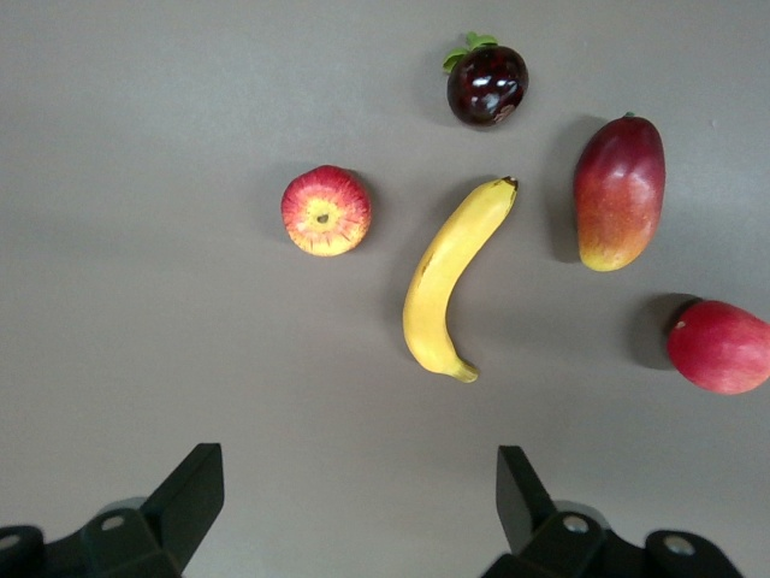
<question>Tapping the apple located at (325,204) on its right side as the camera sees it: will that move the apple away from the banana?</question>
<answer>yes</answer>
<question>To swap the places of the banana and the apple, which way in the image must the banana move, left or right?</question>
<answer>left</answer>
